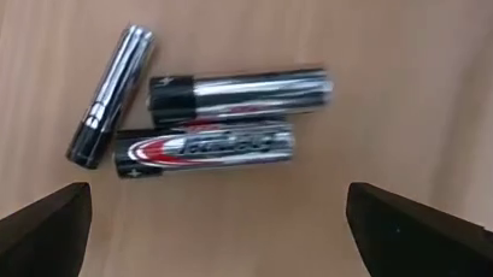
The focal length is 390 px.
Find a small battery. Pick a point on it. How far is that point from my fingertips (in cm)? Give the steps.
Where the fingertips would meet: at (227, 202), depth: about 11.0 cm
Small battery: at (189, 99), depth: about 11.0 cm
Ahead = object depth - fingertip depth = 11.0 - 11.0 = 0.0 cm
Right of the fingertips: about -1.1 cm
Down from the fingertips: about -2.9 cm
Straight-line distance = sqrt(ahead^2 + right^2 + down^2) = sqrt(0.0^2 + (-1.1)^2 + (-2.9)^2) = 3.1 cm
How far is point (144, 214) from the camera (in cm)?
12.3
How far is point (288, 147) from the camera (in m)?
0.110
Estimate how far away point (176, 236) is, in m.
0.123
